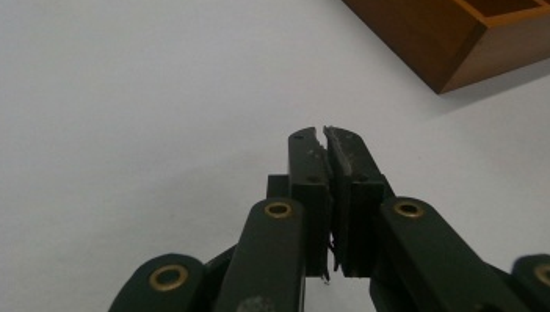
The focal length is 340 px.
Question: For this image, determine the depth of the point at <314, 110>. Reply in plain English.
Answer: That's 191mm.

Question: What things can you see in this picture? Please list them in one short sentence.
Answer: A dark gripper with brass-coloured rings and part of a brown wooden box on a pale surface.

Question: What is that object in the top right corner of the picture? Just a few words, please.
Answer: Part of a brown wooden box

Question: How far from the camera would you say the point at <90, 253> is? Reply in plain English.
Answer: It's roughly 129mm from the lens.

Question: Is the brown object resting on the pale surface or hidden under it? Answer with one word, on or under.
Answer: On

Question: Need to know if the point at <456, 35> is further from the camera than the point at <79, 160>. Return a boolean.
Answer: True

